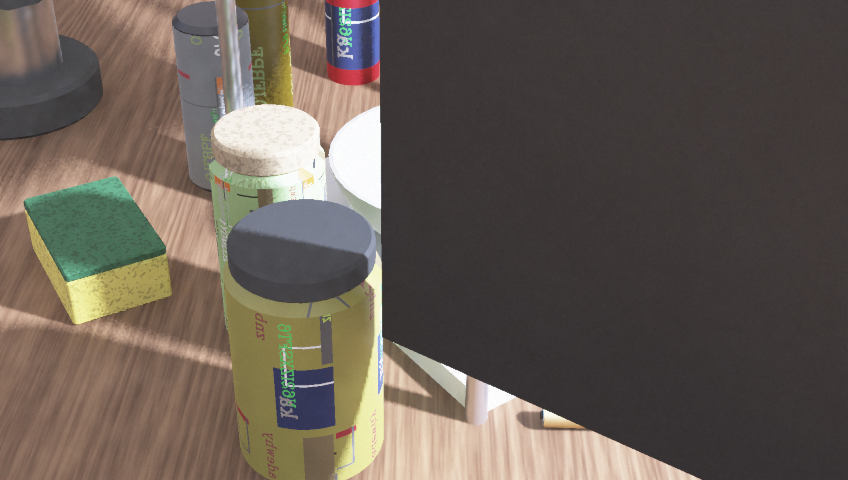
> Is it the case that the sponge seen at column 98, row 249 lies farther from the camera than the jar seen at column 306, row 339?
yes
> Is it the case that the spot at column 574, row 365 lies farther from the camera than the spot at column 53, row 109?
no
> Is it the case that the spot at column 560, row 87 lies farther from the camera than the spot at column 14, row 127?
no
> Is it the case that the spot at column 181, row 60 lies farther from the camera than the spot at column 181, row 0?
no
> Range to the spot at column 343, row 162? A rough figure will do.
32 inches
